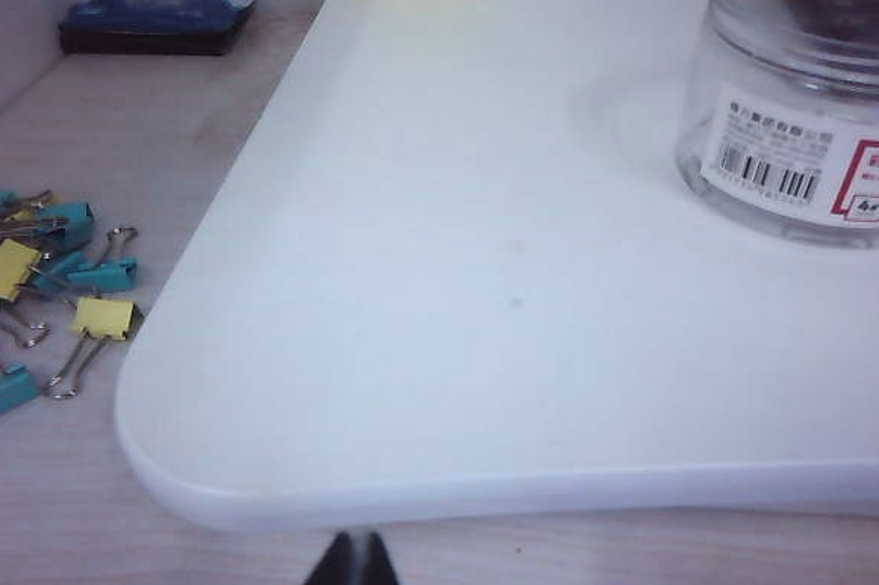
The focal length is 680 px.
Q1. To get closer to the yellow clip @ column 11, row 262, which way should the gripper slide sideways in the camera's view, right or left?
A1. left

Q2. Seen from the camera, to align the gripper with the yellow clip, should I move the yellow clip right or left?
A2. right

